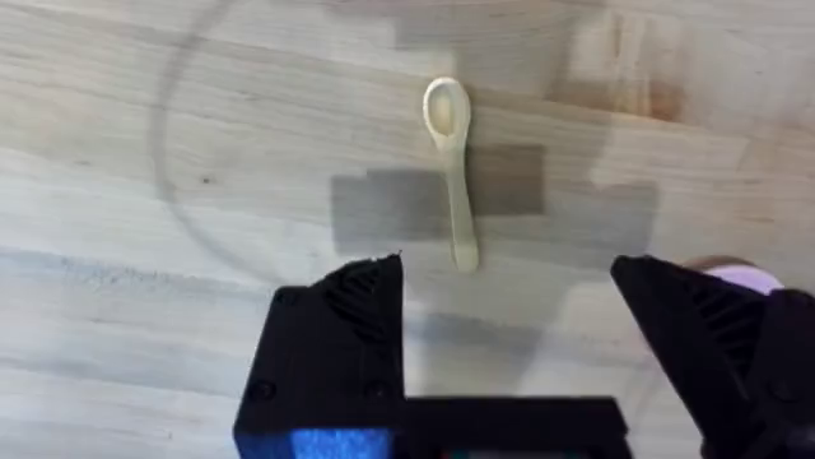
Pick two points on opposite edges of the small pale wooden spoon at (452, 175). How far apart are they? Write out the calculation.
Real span ≈ 11.1 cm
Edge pixels: (443, 76), (461, 271)
Span in the image = √((461 − 443)² + (271 − 76)²) = 196 px
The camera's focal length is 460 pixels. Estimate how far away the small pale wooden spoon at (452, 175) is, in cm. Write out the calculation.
Distance = focal length × real span ÷ span in the image = 460 × 11.1 ÷ 196 = 26.1 cm
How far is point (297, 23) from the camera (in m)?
0.23
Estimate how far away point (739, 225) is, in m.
0.27
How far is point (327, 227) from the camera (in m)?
0.27
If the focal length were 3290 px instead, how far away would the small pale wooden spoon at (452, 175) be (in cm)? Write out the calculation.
Distance = focal length × real span ÷ span in the image = 3290 × 11.1 ÷ 196 = 186.3 cm
